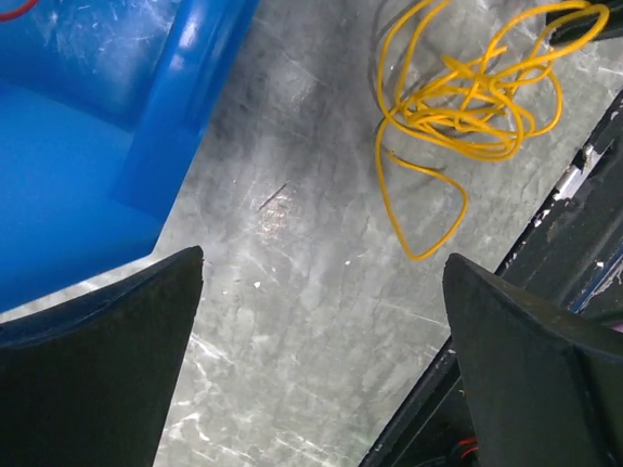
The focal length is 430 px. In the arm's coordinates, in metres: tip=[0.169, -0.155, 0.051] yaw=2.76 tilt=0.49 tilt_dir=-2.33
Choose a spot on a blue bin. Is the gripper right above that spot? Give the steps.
Blue bin: pixel (109, 74)
Going straight down, the gripper lands at: (307, 208)
Gap right in the image: about -0.069 m
Gap up in the image: about 0.060 m
Image right, in the arm's axes = (cos(yaw), sin(yaw)) = (cos(2.76), sin(2.76)) = (-0.928, 0.372)
Image up, in the arm's axes = (-sin(yaw), cos(yaw)) = (-0.372, -0.928)
Move = gap right * image right + gap up * image up = -0.069 * (-0.928, 0.372) + 0.060 * (-0.372, -0.928) = (0.042, -0.081) m
New position = tip + move = (0.169, -0.155) + (0.042, -0.081) = (0.211, -0.236) m
Length of the move = sqrt(0.042^2 + (-0.081)^2) = 0.091 m
Lined up (within 0.02 m)? 0.091 >= 0.02, so no
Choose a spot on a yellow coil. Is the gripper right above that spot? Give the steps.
Yellow coil: pixel (440, 126)
Going straight down, the gripper lands at: (307, 208)
Gap right in the image: about 0.058 m
Gap up in the image: about 0.035 m
Image right, in the arm's axes = (cos(yaw), sin(yaw)) = (cos(2.76), sin(2.76)) = (-0.928, 0.372)
Image up, in the arm's axes = (-sin(yaw), cos(yaw)) = (-0.372, -0.928)
Move = gap right * image right + gap up * image up = 0.058 * (-0.928, 0.372) + 0.035 * (-0.372, -0.928) = (-0.067, -0.011) m
New position = tip + move = (0.169, -0.155) + (-0.067, -0.011) = (0.102, -0.166) m
Length of the move = sqrt((-0.067)^2 + (-0.011)^2) = 0.068 m
Lined up (within 0.02 m)? 0.068 >= 0.02, so no
